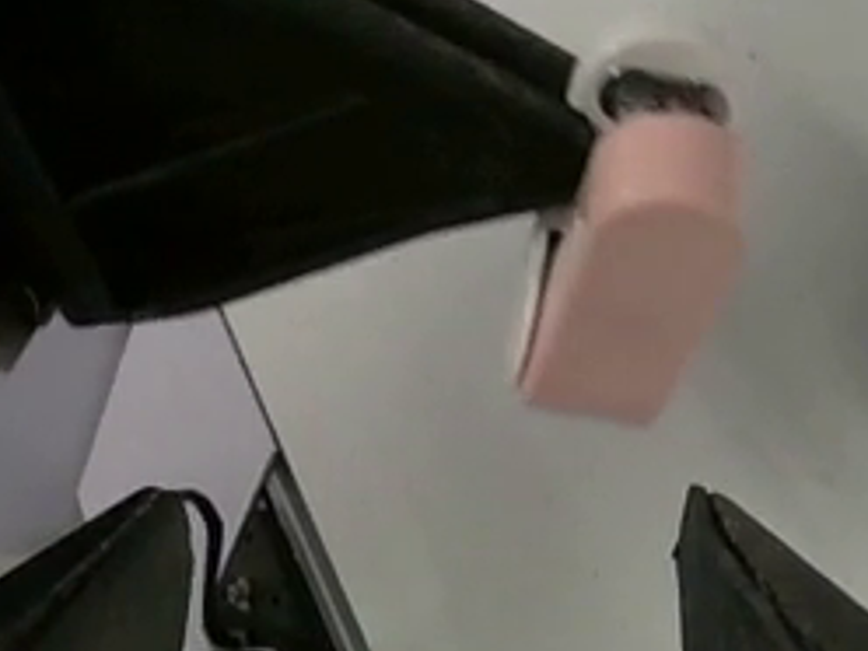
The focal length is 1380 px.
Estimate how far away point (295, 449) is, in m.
0.63
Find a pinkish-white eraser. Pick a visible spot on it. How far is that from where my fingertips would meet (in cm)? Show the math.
Where the fingertips would meet: at (432, 527), depth ≈ 14.9 cm
Pinkish-white eraser: at (642, 267), depth ≈ 18.5 cm
Ahead = object depth − fingertip depth = 18.5 − 14.9 = 3.6 cm
Right of the fingertips ≈ 2.7 cm
Down from the fingertips ≈ -3.1 cm
Total distance = √(ahead² + right² + down²) = √(3.6² + 2.7² + (-3.1)²) = 5.5 cm
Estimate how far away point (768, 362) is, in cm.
38.8
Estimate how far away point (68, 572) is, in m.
0.12
